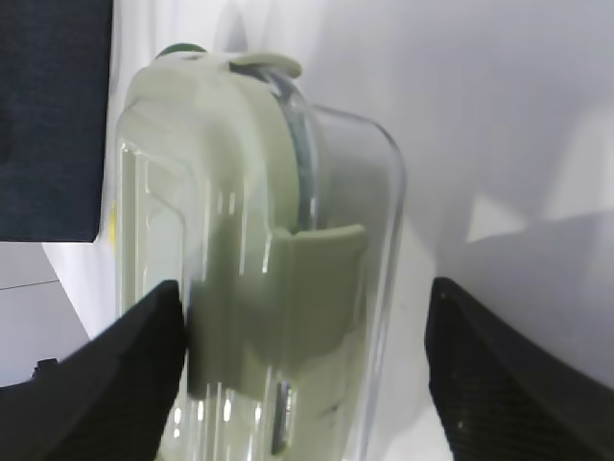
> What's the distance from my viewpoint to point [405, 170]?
12.7 centimetres.
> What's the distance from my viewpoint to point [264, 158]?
8.8 centimetres.
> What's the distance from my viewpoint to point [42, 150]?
37.0 centimetres.
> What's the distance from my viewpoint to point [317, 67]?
15.3 centimetres.
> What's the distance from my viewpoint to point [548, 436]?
6.3 centimetres.
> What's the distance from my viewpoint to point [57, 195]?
39.0 centimetres.
